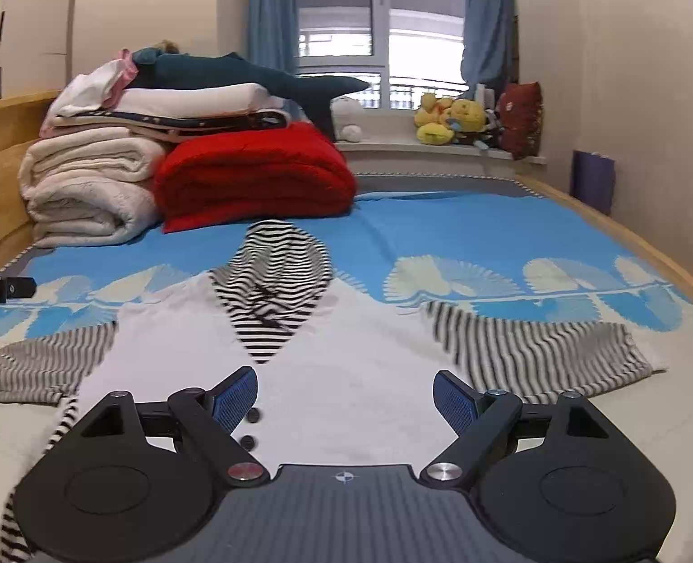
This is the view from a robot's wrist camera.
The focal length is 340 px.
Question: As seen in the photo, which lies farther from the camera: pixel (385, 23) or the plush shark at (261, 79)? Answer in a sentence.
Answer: Pixel (385, 23) is further away.

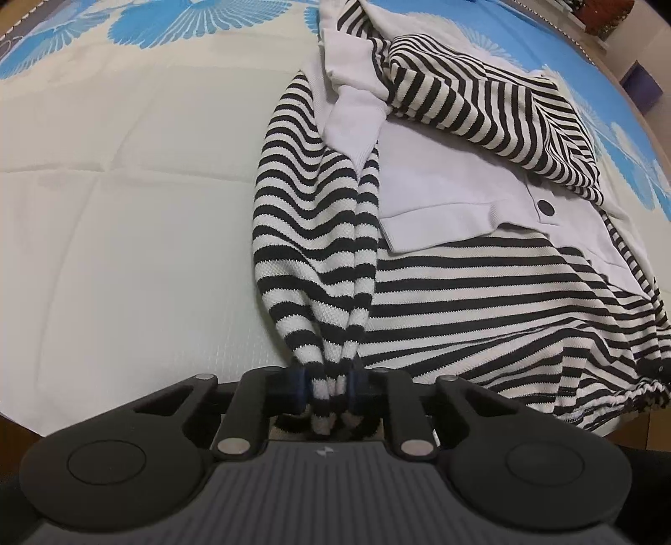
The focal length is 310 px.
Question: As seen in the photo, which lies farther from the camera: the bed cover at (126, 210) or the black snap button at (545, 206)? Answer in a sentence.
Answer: The black snap button is further away.

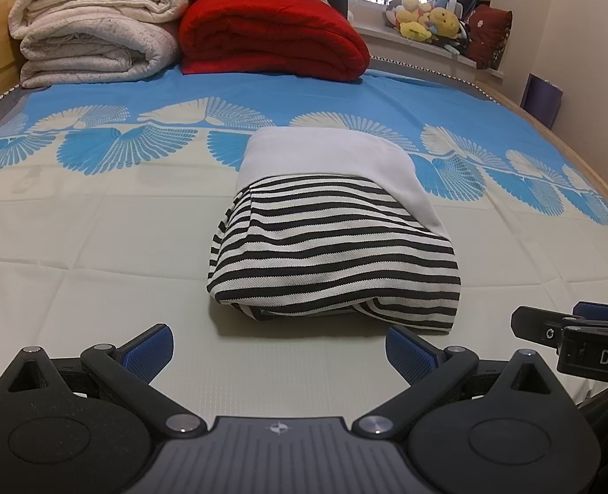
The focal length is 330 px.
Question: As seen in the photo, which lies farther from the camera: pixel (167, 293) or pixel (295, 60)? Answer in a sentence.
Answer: Pixel (295, 60) is further away.

